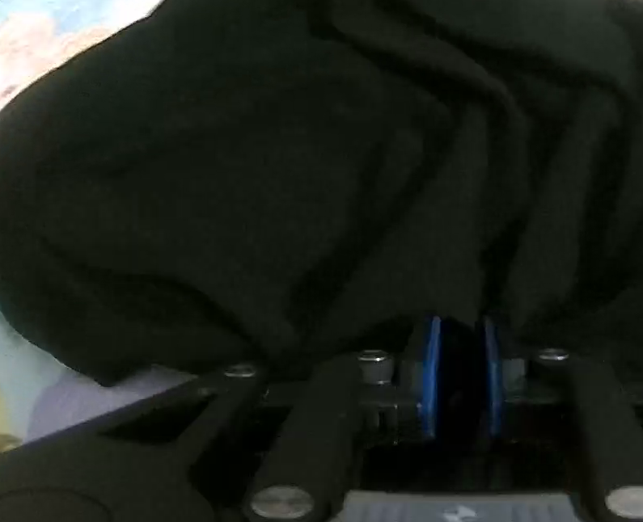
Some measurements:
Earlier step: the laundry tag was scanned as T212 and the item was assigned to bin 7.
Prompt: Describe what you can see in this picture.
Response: A large piece of dark, wrinkled fabric fills most of the view, with your black gripper and its two blue-edged fingers at the bottom and a pale, colourful surface showing at the left.

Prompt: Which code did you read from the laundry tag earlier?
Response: The laundry tag was scanned as T212.

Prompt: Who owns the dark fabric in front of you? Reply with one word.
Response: Unknown

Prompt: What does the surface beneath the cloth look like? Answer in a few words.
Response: Pale, multicoloured, blurry surface

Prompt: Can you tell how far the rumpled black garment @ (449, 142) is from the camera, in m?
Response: About 0.220 metres from the camera.

